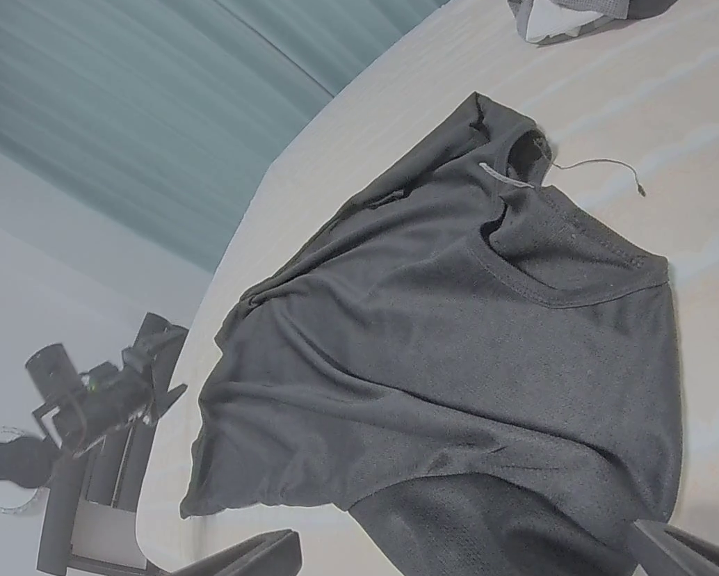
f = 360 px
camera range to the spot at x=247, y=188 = 2.191 m
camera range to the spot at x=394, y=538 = 0.153 m
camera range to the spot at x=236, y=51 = 1.562 m
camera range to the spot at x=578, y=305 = 0.158 m
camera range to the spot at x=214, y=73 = 1.649 m
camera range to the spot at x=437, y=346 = 0.227 m
